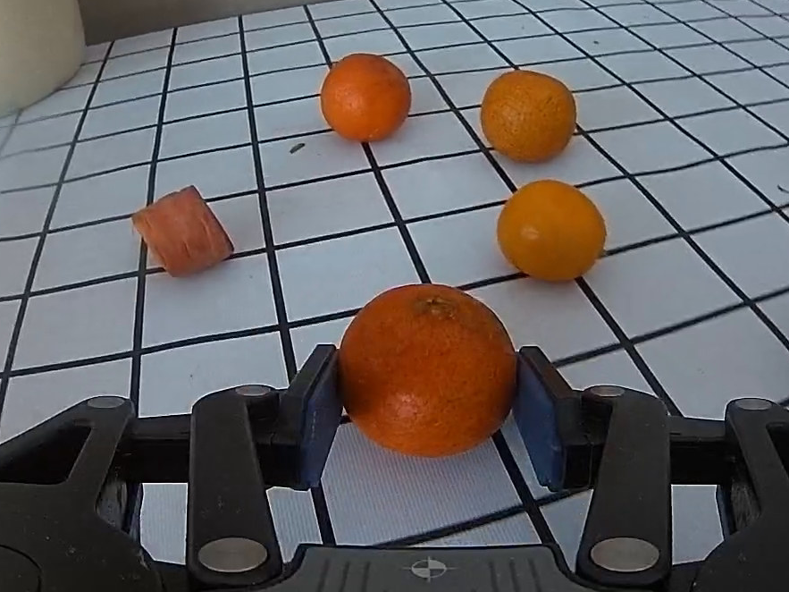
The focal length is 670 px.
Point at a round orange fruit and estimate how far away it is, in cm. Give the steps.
Location: (363, 94)
Opposite edges: (325, 78), (405, 118)
Span in pixels = sqrt((405 - 325)**2 + (118 - 78)**2) = 89 px
Physical span ~ 3.9 cm
Distance = focal length * physical span / span in pixels = 670 * 3.9 / 89 = 29.4 cm
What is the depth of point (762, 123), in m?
0.30
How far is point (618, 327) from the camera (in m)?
0.20
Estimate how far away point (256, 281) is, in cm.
22.0
